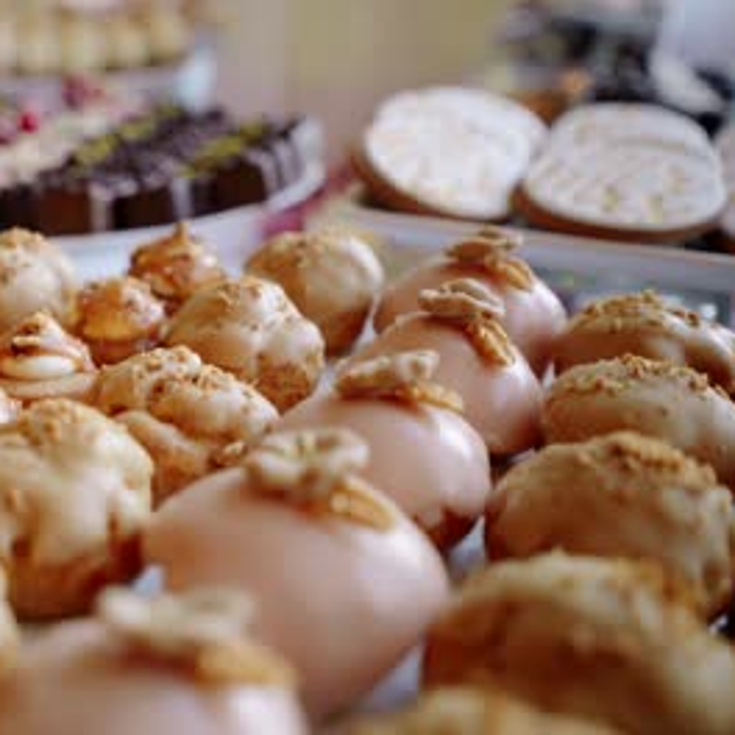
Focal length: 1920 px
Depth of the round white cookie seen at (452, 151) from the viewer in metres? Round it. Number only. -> 0.76
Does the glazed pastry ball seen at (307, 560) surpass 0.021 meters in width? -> Yes
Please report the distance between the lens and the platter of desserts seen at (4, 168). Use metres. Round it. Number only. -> 0.92
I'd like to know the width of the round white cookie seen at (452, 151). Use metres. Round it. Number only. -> 0.07
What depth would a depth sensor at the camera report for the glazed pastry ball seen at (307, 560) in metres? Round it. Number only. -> 0.37
